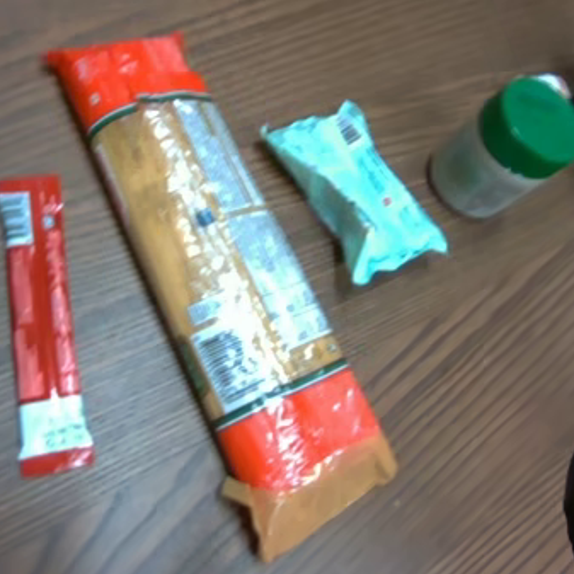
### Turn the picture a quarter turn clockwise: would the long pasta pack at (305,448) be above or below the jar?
above

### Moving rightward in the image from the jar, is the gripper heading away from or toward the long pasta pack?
away from

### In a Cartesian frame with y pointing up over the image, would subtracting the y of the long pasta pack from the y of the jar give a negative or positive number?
positive

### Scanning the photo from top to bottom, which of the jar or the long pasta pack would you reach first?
the jar

